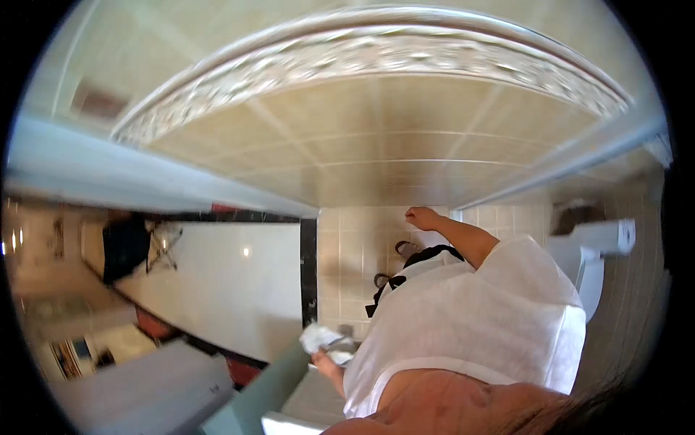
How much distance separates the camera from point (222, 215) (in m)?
1.560

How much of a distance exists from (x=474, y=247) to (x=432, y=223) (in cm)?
16.3

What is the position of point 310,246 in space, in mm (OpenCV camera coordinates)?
(-189, 187, 1432)

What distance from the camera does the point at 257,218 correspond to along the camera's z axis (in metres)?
1.522

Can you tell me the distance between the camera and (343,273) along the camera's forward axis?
4.544 feet

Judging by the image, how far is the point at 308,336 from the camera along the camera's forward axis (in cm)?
63.0

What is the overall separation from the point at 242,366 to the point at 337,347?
1602 millimetres

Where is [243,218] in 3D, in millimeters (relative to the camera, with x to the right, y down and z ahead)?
(-717, 0, 1552)

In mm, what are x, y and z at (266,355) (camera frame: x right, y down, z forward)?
(-581, 1086, 1447)

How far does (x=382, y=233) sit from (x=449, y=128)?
1.079m

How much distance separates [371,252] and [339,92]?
1197mm

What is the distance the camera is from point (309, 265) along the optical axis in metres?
1.432

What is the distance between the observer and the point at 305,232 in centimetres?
144.7

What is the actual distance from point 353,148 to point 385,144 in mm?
65

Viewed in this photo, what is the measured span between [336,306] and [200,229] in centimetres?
131.8

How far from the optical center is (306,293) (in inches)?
55.71

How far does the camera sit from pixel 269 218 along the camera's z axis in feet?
4.949

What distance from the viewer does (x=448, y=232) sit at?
502mm

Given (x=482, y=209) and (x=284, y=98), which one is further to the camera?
(x=482, y=209)
